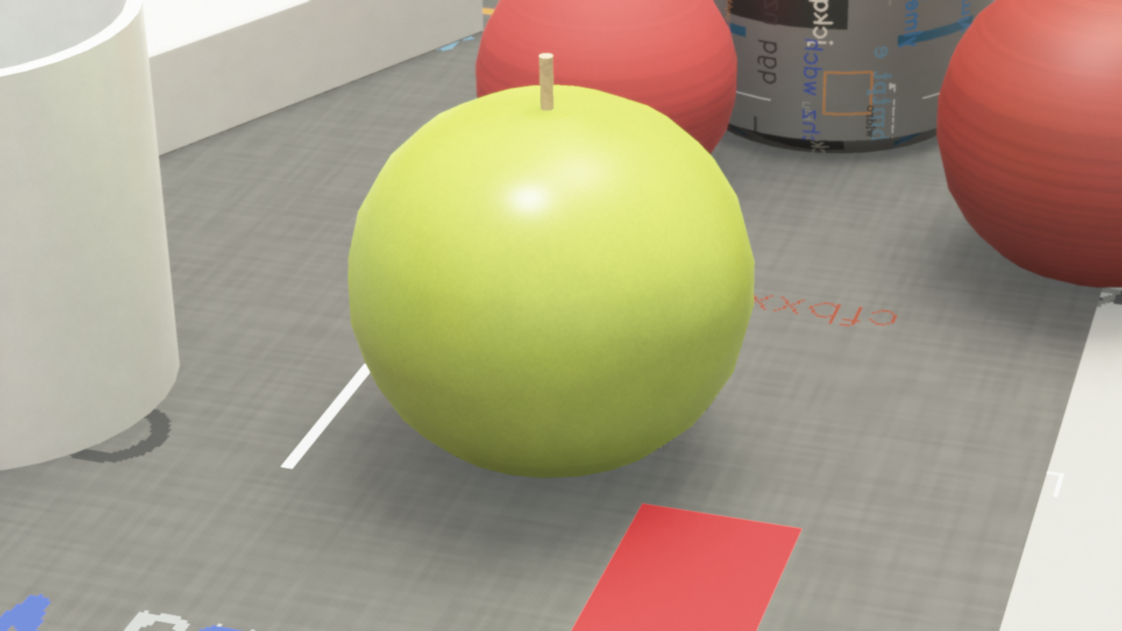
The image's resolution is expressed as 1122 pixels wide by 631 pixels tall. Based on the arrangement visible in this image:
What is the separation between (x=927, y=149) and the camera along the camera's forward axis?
1.999 ft

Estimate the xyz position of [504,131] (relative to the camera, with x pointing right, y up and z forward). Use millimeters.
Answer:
(-10, 33, 451)

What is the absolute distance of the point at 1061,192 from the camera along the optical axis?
1.669ft

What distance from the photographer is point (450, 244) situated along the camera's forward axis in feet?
1.443

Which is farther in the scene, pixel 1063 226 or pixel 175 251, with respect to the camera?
pixel 175 251

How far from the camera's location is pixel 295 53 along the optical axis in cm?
63.4

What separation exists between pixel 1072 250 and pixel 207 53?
0.220 metres

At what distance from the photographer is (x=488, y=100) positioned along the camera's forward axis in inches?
18.30

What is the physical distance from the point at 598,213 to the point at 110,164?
98 mm

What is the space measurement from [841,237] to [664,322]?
13.4cm

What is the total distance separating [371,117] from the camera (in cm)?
63.3

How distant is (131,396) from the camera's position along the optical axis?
49.6 cm

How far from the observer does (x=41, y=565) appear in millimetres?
454

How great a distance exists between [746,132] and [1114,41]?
12.5 cm

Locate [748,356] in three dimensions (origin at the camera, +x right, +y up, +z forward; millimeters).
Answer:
(39, -8, 519)

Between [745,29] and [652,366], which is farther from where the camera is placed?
[745,29]

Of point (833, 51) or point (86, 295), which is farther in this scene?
point (833, 51)

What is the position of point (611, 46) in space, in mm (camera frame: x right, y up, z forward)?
(11, 59, 551)

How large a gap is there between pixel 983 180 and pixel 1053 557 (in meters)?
0.100

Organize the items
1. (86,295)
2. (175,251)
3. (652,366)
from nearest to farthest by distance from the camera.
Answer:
(652,366), (86,295), (175,251)

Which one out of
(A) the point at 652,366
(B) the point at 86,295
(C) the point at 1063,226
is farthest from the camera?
(C) the point at 1063,226

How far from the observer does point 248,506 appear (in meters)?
0.470

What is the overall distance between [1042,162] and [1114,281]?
0.114ft
